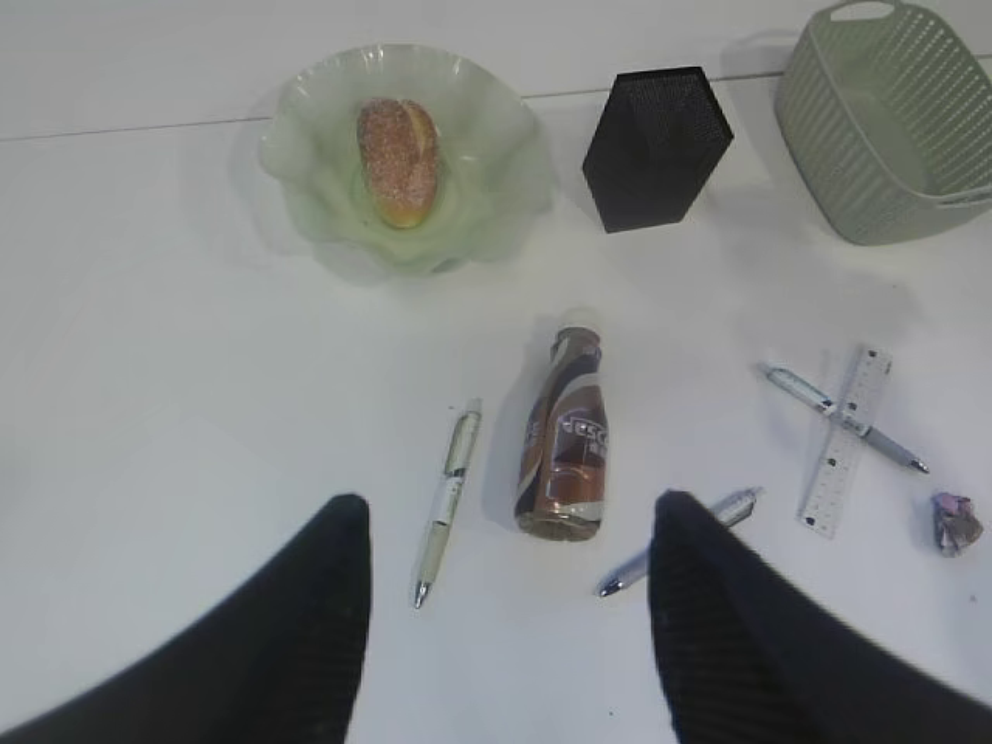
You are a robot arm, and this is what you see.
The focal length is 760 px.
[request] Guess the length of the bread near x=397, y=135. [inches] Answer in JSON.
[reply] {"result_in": 3.8}
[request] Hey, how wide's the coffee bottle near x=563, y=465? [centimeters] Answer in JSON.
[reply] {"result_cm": 5.3}
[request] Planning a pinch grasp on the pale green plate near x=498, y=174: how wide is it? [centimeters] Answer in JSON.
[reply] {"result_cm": 21.9}
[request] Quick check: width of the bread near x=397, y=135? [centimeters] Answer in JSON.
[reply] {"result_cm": 5.7}
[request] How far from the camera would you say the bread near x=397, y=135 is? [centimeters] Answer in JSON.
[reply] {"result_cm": 57.1}
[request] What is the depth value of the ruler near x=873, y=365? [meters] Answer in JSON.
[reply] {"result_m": 0.612}
